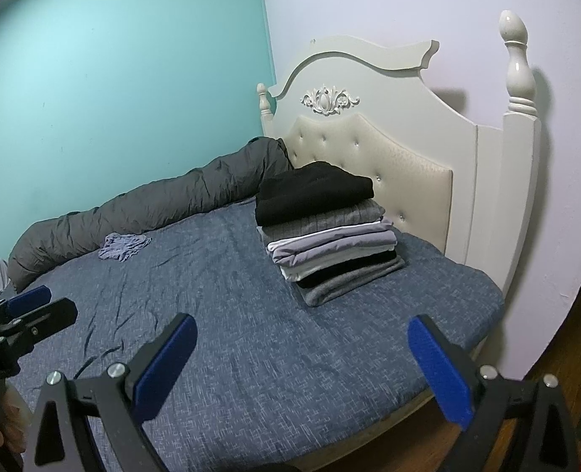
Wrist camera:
I'd like the distance from the camera to the spot at column 374, row 453. Give it in millimetres. Digits only.

621

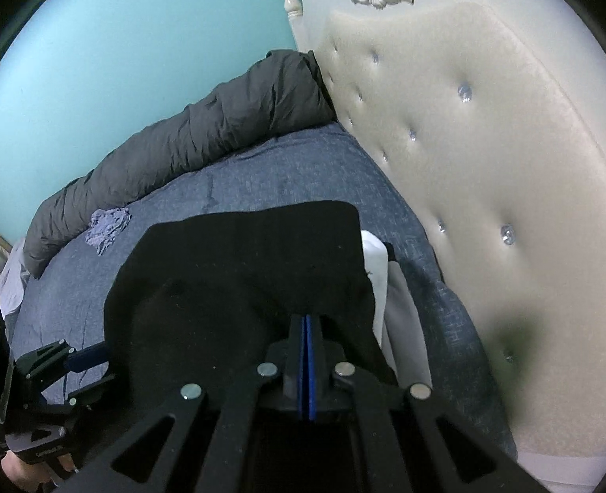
I'd like the distance from the camera to the spot at column 317, row 160. Give it in millimetres. Digits only.

557

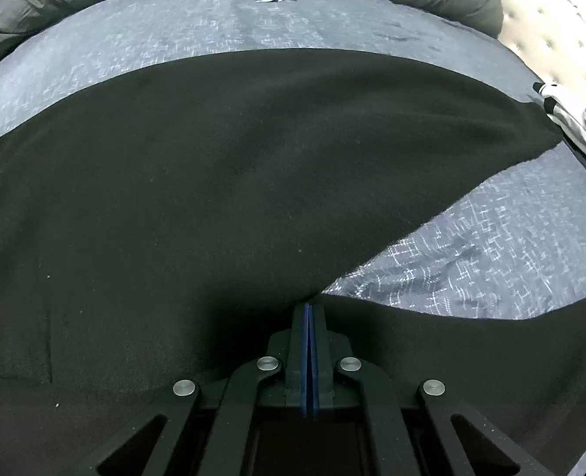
I'd like the distance from the camera to the spot at column 168, row 146. Give it in millimetres. Digits only.

152

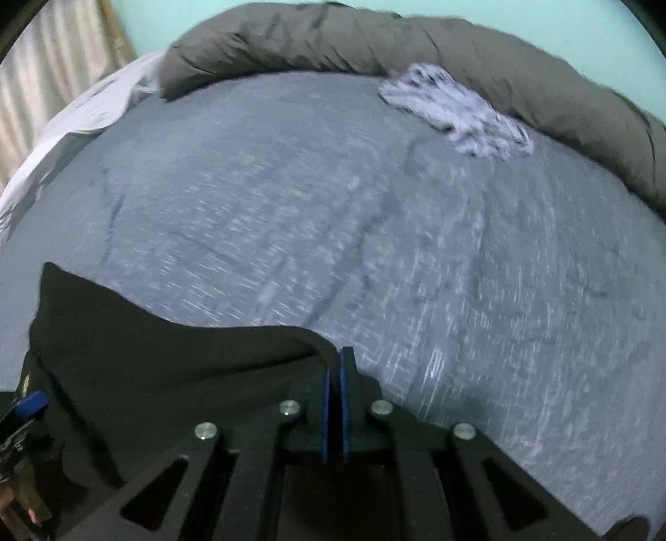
I'd like the distance from the camera to the spot at column 453, row 112. Give it in millimetres. Digits only.

351

